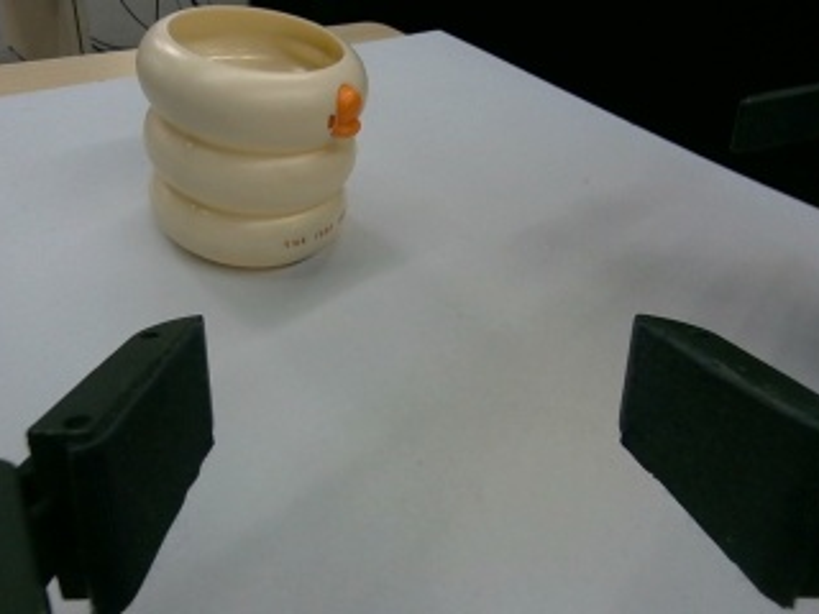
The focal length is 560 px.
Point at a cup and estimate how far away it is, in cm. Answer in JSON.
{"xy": [252, 131], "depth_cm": 22.6}
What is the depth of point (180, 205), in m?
0.263
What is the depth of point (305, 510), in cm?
20.7
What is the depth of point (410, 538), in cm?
20.6
